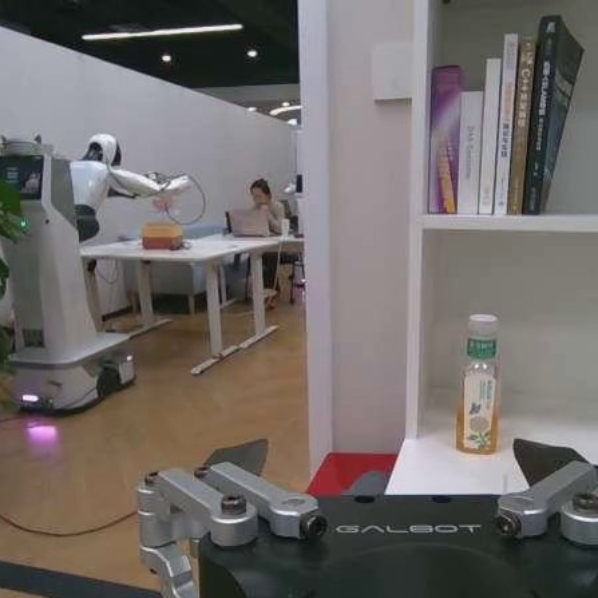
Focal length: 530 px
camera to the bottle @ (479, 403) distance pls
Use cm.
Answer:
75.9 centimeters
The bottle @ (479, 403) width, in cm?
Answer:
5.1 centimeters
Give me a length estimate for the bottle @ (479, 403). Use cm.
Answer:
20.7 centimeters
